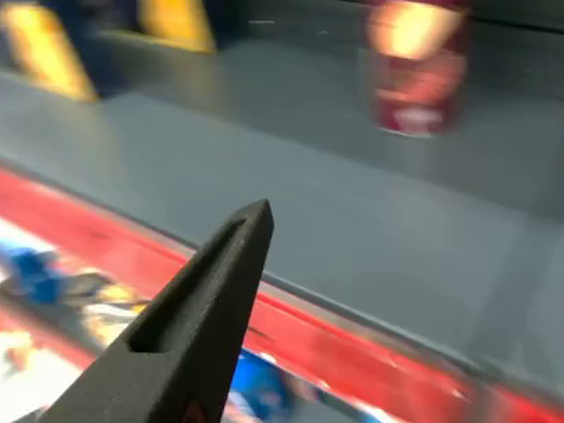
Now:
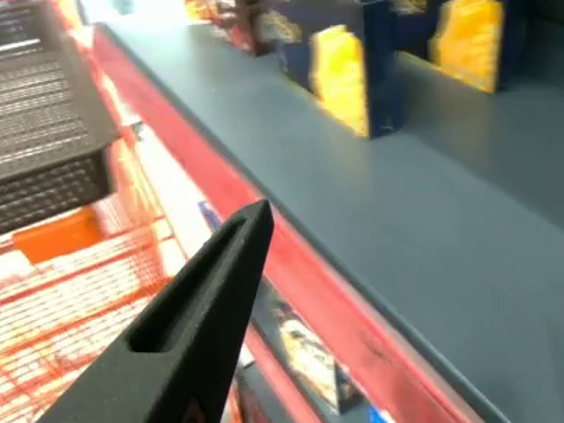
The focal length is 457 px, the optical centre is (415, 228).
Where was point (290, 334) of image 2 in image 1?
[105, 319]
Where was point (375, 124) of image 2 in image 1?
[99, 88]
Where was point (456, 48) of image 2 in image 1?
[169, 19]
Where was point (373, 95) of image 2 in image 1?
[82, 60]
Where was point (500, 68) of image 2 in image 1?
[213, 31]
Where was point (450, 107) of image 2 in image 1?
[172, 67]
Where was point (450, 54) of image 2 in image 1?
[168, 26]
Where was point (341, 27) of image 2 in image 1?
[32, 1]
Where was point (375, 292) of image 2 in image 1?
[96, 196]
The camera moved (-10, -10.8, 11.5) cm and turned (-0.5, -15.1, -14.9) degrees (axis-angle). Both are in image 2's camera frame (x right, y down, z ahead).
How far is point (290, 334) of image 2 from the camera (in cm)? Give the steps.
In image 1: (105, 319)
Lens distortion: small
Without the rotation = (105, 319) rotated by (0.5, 15.1, 14.9) degrees = (246, 246)
Disparity in y = 246 - 334 = -88 px
Pixels from centre = 246 - 228 = 18 px
Depth = (focal length * move down - pixels from centre * move ahead) / disparity = (457 * (-10.8) - 18 * 11.5) / (-88) = (-4935.6 - 207) / (-88) = -5142.6 / (-88) = 58.4 cm
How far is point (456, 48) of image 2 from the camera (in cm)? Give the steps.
In image 1: (169, 19)
Lens distortion: small
Without the rotation = (169, 19) rotated by (0.5, 15.1, 14.9) degrees = (361, -6)
Disparity in x = 361 - 456 = -95 px
Pixels from centre = 361 - 415 = -54 px
Depth = (focal length * move right - pixels from centre * move ahead) / disparity = (457 * (-10) - (-54) * 11.5) / (-95) = (-4570 - (-621)) / (-95) = -3949 / (-95) = 41.6 cm
